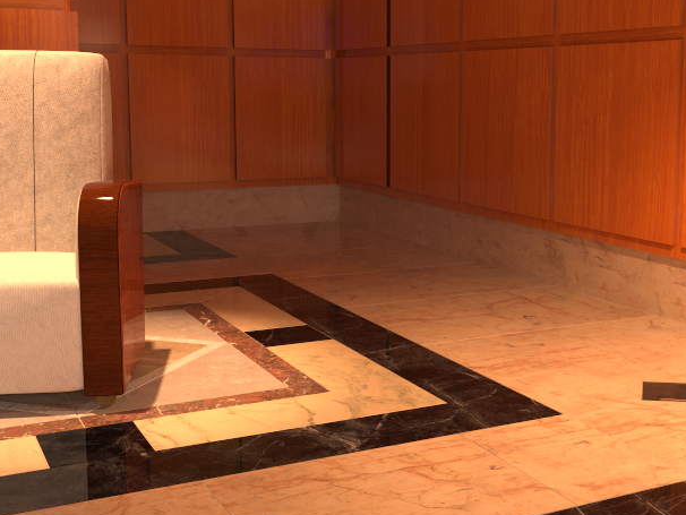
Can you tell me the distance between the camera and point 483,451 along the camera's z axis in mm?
2403

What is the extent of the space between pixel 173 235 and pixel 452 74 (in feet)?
6.42

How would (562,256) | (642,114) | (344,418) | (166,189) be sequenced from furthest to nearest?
(166,189), (562,256), (642,114), (344,418)

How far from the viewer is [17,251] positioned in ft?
10.0

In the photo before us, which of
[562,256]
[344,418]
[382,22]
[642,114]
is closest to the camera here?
[344,418]

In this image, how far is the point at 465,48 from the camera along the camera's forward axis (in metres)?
4.91

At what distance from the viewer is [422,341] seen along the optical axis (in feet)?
11.3

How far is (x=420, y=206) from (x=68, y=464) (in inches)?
134

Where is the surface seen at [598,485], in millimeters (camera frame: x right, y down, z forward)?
(562, 501, 2183)

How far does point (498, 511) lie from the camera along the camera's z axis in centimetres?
206

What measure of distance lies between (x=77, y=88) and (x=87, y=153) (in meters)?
0.19

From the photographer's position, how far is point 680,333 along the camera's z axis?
3.51 metres

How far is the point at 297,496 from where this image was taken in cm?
217

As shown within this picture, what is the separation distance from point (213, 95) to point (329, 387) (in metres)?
3.50

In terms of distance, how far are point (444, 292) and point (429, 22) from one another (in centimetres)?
166

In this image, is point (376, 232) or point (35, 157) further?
point (376, 232)

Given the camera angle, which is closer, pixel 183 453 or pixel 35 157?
pixel 183 453

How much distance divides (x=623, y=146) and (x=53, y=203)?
6.93 ft

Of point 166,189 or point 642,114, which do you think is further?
point 166,189

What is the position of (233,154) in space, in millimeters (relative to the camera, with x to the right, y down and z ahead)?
(-664, -633, 6214)

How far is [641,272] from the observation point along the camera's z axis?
12.7ft

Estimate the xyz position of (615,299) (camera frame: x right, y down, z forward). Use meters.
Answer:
(1.11, 0.17, 4.03)

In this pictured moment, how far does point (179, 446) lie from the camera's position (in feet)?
8.15
